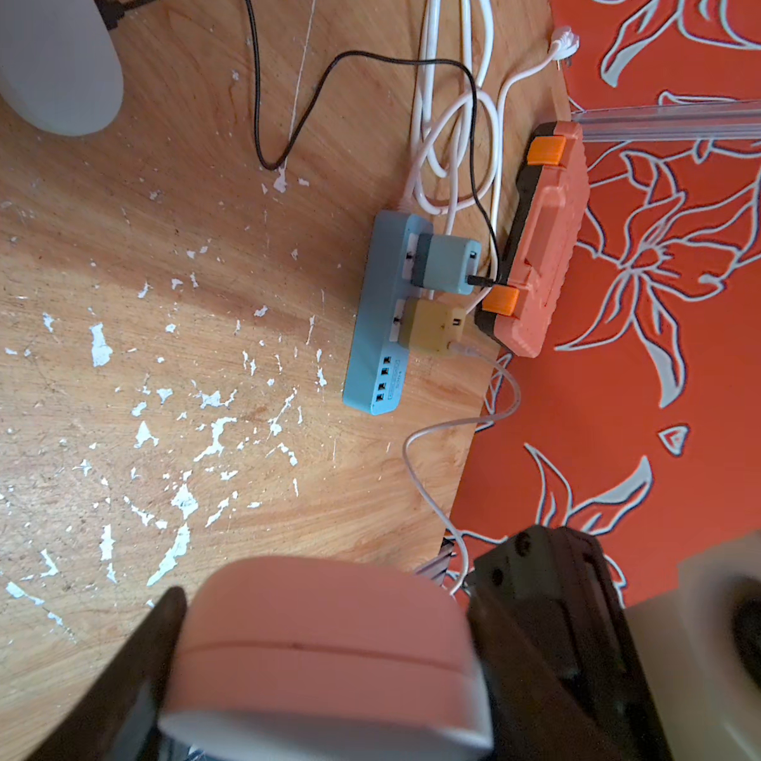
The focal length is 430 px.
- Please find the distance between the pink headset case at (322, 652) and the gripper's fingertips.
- Approx. 3.1cm.
